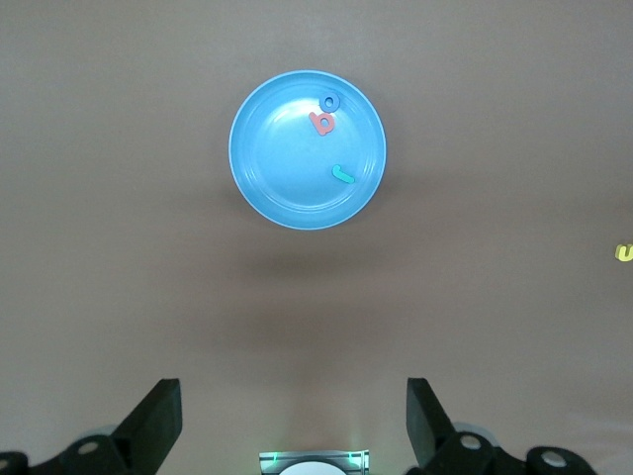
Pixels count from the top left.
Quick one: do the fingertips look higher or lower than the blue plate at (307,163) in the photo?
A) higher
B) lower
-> B)
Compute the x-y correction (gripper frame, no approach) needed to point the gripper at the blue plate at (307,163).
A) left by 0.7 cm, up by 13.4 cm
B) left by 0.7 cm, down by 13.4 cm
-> A)
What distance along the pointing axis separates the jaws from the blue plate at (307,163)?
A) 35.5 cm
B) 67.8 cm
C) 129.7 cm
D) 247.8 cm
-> A)
